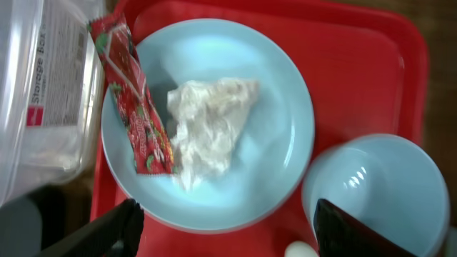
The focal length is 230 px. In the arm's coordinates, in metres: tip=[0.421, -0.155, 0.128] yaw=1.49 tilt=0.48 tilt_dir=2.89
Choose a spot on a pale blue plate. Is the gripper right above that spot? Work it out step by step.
Pale blue plate: pixel (207, 49)
Where the gripper would land: (216, 169)
Offset right in the image ≈ -0.010 m
Offset up in the image ≈ 0.111 m
Image right, in the arm's axes = (cos(yaw), sin(yaw)) = (cos(1.49), sin(1.49)) = (0.081, 0.997)
Image up, in the arm's axes = (-sin(yaw), cos(yaw)) = (-0.997, 0.081)
Move = offset right × image right + offset up × image up = -0.010 × (0.081, 0.997) + 0.111 × (-0.997, 0.081) = (-0.111, -0.001) m
Goal = tip + move = (0.421, -0.155) + (-0.111, -0.001) = (0.310, -0.156) m
Distance to move = √((-0.111)² + (-0.001)²) = 0.111 m
Lined up (within 0.02 m)? 0.111 ≥ 0.02, so no
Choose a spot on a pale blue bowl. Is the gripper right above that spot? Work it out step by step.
Pale blue bowl: pixel (375, 175)
Where the gripper would land: (216, 169)
Offset right in the image ≈ 0.161 m
Offset up in the image ≈ -0.010 m
Image right, in the arm's axes = (cos(yaw), sin(yaw)) = (cos(1.49), sin(1.49)) = (0.081, 0.997)
Image up, in the arm's axes = (-sin(yaw), cos(yaw)) = (-0.997, 0.081)
Move = offset right × image right + offset up × image up = 0.161 × (0.081, 0.997) + (-0.010) × (-0.997, 0.081) = (0.023, 0.160) m
Goal = tip + move = (0.421, -0.155) + (0.023, 0.160) = (0.444, 0.005) m
Distance to move = √(0.023² + 0.160²) = 0.162 m
Lined up (within 0.02 m)? 0.162 ≥ 0.02, so no
